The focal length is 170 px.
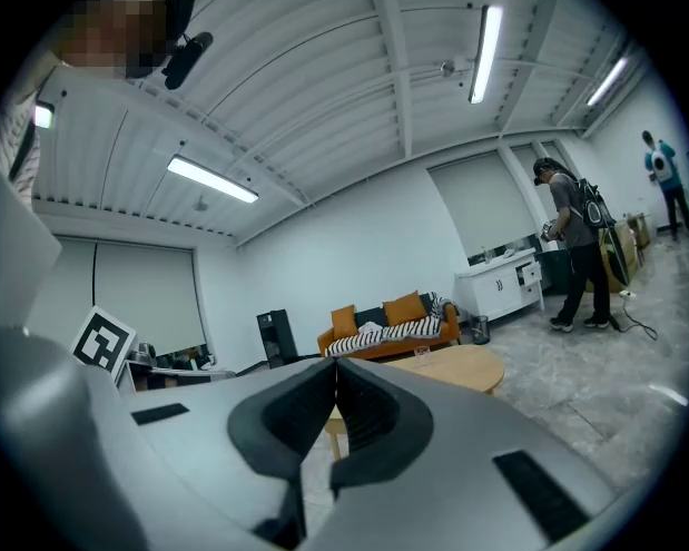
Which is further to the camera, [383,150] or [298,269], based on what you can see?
[298,269]

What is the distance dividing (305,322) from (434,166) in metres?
3.457

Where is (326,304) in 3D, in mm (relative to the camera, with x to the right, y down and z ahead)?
(-295, 481, 2746)

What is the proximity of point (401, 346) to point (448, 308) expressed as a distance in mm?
651

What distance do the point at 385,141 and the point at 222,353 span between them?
14.141 feet

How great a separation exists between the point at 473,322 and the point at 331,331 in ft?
6.384

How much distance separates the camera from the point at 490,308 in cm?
162.3

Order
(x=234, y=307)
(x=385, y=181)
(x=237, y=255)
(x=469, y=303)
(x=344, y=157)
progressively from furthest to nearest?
(x=237, y=255)
(x=234, y=307)
(x=385, y=181)
(x=344, y=157)
(x=469, y=303)

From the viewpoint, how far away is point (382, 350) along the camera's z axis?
1.801 meters

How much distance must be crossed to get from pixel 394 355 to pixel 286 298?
205.5 centimetres

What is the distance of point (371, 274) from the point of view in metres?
2.547

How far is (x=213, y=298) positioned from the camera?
2539mm

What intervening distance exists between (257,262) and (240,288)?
0.677m

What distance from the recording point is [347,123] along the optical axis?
1.618 metres

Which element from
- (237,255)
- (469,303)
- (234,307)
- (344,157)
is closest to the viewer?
(469,303)

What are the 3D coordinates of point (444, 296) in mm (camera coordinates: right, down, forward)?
(1438, 302, 2214)

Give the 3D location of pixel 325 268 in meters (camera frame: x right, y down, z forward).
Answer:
(-0.315, -0.110, 2.773)

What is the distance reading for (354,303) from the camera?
2612 millimetres

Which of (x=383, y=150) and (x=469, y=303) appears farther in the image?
(x=383, y=150)

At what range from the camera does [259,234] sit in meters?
3.237

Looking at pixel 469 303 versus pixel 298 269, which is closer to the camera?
pixel 469 303

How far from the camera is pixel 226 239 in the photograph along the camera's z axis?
122.48 inches

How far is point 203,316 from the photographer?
92.58 inches
